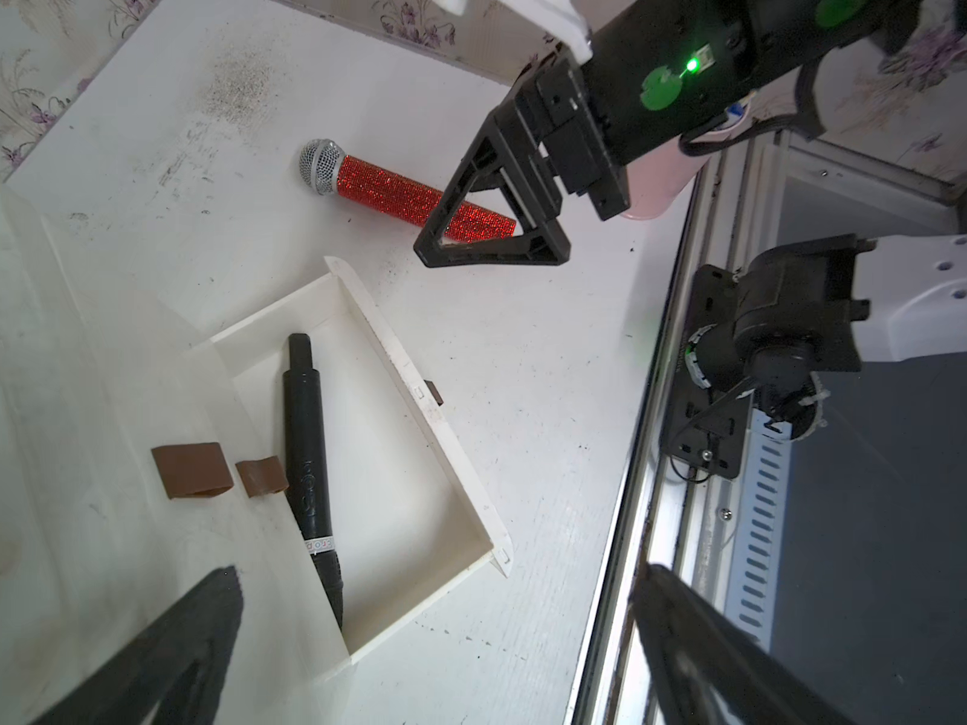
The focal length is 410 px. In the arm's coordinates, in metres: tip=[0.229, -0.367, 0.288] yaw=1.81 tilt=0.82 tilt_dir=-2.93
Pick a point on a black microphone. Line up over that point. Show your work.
Black microphone: at (310, 466)
Going straight down, the gripper lands at: (433, 535)
Offset right in the picture ≈ -0.100 m
Offset up in the picture ≈ 0.051 m
Picture right, in the arm's axes = (cos(yaw), sin(yaw)) = (cos(1.81), sin(1.81)) = (-0.237, 0.972)
Picture up, in the arm's axes = (-sin(yaw), cos(yaw)) = (-0.972, -0.237)
Move = offset right * picture right + offset up * picture up = -0.100 * (-0.237, 0.972) + 0.051 * (-0.972, -0.237) = (-0.026, -0.109) m
New position = tip + move = (0.229, -0.367) + (-0.026, -0.109) = (0.203, -0.476) m
Distance to move = sqrt((-0.026)^2 + (-0.109)^2) = 0.112 m
Lined up to begin with (within 0.02 m)? 0.112 >= 0.02, so no
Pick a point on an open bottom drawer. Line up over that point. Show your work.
Open bottom drawer: at (434, 433)
Going straight down, the gripper lands at: (433, 535)
Offset right in the picture ≈ 0.002 m
Offset up in the picture ≈ 0.070 m
Picture right, in the arm's axes = (cos(yaw), sin(yaw)) = (cos(1.81), sin(1.81)) = (-0.237, 0.972)
Picture up, in the arm's axes = (-sin(yaw), cos(yaw)) = (-0.972, -0.237)
Move = offset right * picture right + offset up * picture up = 0.002 * (-0.237, 0.972) + 0.070 * (-0.972, -0.237) = (-0.069, -0.015) m
New position = tip + move = (0.229, -0.367) + (-0.069, -0.015) = (0.160, -0.382) m
Distance to move = sqrt((-0.069)^2 + (-0.015)^2) = 0.071 m
Lined up to begin with (within 0.02 m)? 0.071 >= 0.02, so no
